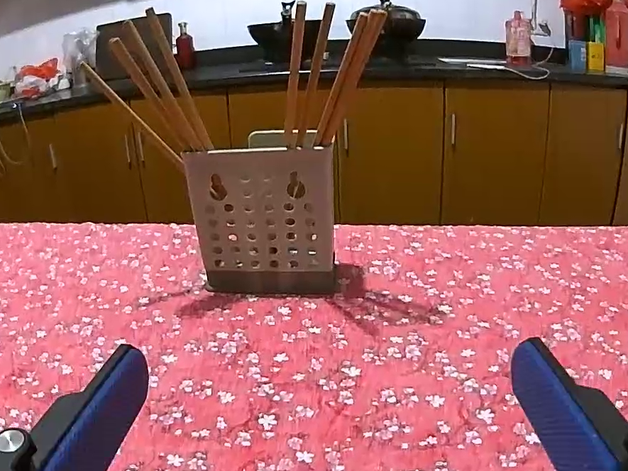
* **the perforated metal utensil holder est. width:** 12.8 cm
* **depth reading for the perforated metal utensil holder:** 38.1 cm
